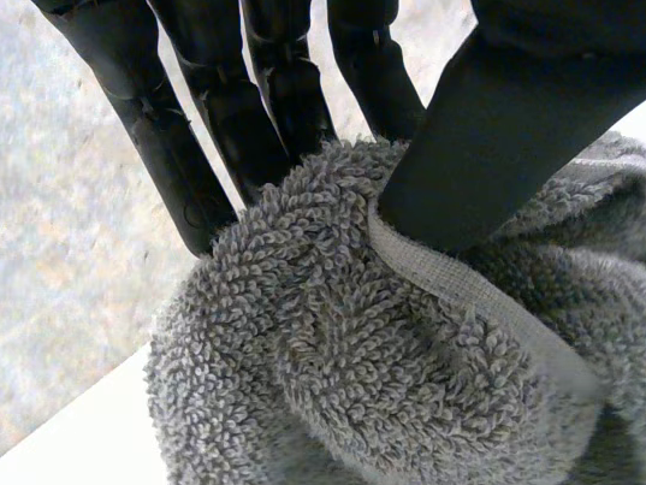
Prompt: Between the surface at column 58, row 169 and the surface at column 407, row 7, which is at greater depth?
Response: The surface at column 407, row 7

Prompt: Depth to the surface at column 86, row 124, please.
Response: 60.2 centimeters

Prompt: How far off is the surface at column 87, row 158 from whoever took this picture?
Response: 60.8 centimeters

